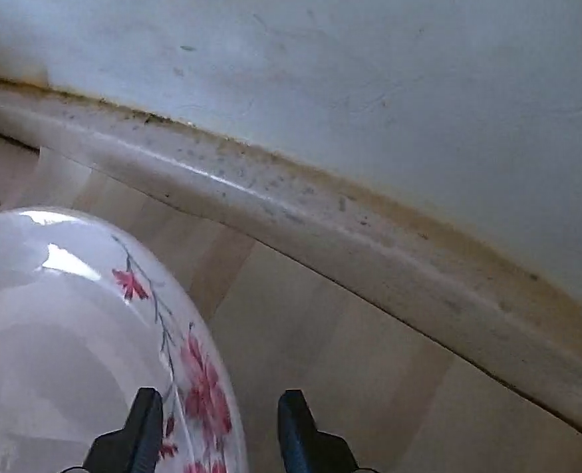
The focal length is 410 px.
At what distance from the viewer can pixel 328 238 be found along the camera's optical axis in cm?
12.6

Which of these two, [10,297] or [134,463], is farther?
[10,297]

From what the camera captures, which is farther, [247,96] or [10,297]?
[10,297]

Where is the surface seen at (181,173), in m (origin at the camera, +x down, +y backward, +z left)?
(-0.023, -0.142, 0.038)

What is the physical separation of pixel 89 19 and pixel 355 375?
141mm

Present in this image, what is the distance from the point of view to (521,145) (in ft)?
0.22

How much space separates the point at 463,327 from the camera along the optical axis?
0.388 feet

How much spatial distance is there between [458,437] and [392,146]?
0.315ft

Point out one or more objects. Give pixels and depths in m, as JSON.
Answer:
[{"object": "white wall", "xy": [355, 10], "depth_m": 0.064}]

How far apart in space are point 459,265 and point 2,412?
7.21 inches

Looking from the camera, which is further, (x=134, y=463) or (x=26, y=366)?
(x=26, y=366)

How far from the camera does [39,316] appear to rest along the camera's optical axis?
0.478ft

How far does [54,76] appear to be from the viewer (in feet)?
0.47

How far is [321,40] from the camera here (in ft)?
0.24

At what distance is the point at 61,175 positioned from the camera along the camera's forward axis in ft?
0.62

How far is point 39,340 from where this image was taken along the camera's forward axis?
0.469ft

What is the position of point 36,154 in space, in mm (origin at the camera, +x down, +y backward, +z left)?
(-53, -202, 143)

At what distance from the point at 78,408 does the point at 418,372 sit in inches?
4.95
